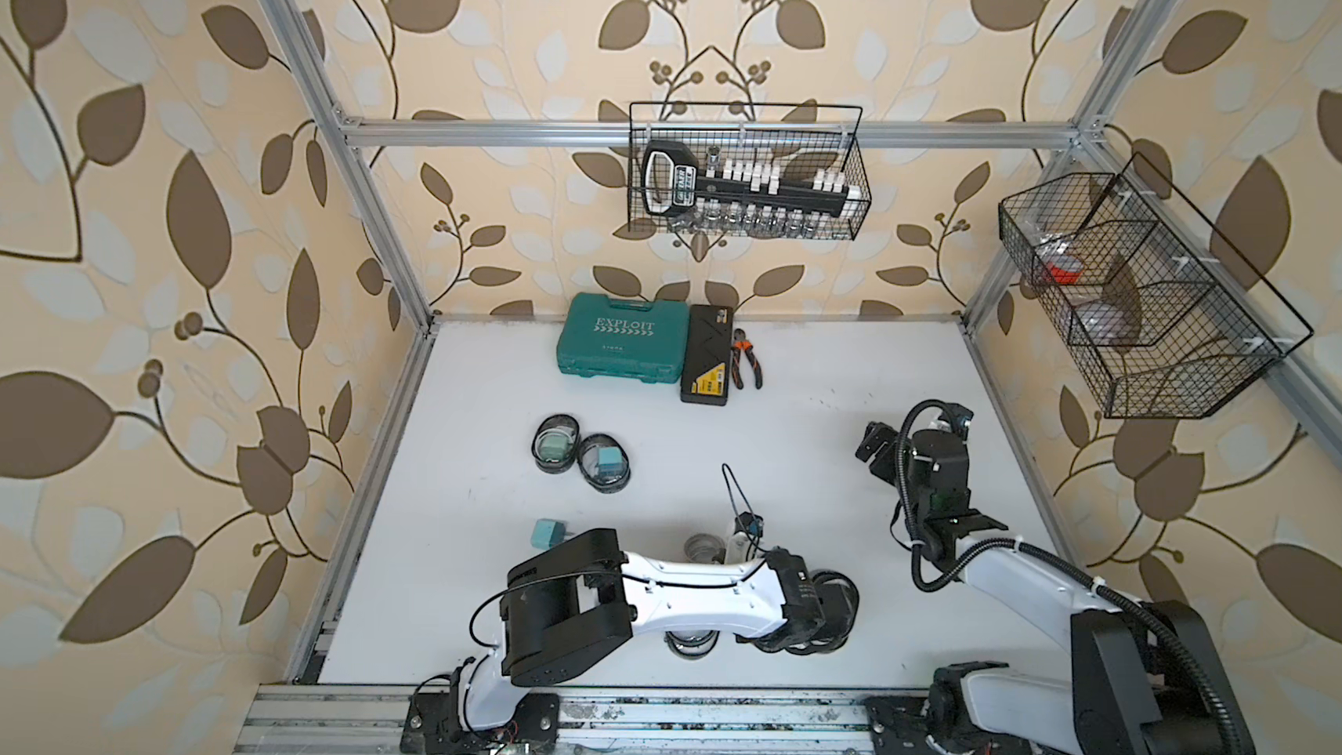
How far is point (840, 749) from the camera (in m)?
0.75
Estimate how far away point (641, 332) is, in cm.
114.0
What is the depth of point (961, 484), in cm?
68.4
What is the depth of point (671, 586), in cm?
50.2
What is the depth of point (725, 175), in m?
0.84
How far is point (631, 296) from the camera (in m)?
1.23
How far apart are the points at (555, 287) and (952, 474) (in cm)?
82.8
